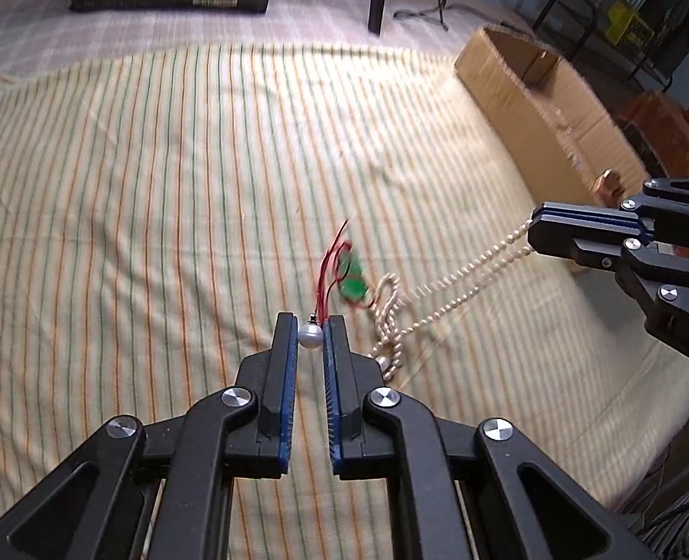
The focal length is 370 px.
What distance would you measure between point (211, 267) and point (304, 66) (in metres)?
0.201

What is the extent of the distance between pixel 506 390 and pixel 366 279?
0.121 meters

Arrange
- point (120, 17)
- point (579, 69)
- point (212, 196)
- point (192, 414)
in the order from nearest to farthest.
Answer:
point (192, 414)
point (212, 196)
point (120, 17)
point (579, 69)

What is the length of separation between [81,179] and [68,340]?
4.05 inches

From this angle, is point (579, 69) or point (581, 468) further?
point (579, 69)

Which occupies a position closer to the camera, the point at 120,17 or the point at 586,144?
the point at 120,17

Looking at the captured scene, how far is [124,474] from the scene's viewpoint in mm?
54

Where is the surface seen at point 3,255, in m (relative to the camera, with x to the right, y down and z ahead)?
(-0.197, -0.006, 0.147)

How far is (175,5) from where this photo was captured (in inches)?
10.53

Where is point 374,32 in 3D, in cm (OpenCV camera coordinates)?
(4.0, -27.5, 34.7)

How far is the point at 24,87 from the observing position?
0.594 feet

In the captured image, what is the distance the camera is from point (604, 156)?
348 millimetres

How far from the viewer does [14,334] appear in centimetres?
13.9

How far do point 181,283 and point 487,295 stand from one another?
0.195 m

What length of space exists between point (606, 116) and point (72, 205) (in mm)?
530

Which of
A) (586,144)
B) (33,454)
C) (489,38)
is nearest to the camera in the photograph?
(33,454)

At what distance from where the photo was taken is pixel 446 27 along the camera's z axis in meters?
0.409

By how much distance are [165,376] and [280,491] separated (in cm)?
8.2

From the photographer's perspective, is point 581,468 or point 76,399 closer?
point 76,399

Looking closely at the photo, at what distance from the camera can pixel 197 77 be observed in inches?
9.41

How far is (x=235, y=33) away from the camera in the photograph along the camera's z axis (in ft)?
0.910

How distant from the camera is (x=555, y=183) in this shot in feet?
0.880

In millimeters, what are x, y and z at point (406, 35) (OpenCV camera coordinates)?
(81, -283, 363)
